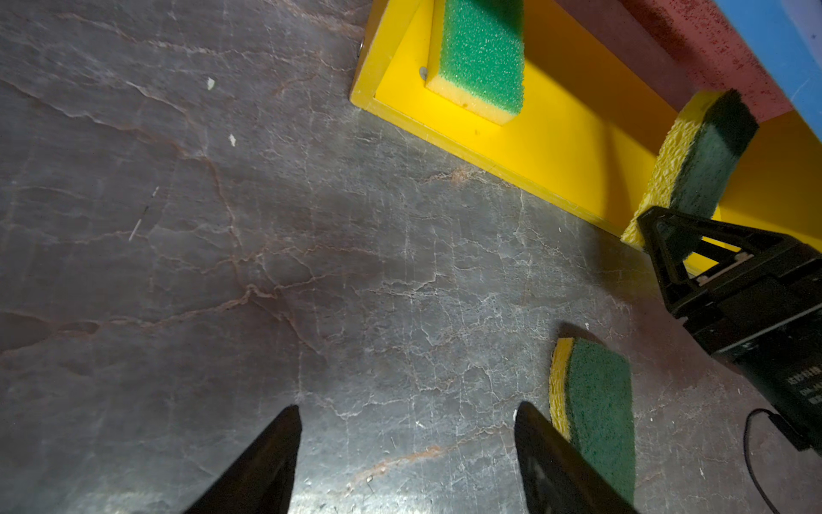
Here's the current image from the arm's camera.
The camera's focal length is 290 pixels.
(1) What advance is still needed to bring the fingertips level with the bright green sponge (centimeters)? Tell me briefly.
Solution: 17 centimetres from the fingertips.
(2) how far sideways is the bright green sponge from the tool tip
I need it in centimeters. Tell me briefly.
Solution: Roughly 5 centimetres to the right.
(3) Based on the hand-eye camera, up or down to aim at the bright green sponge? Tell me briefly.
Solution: Head up to aim at the bright green sponge.
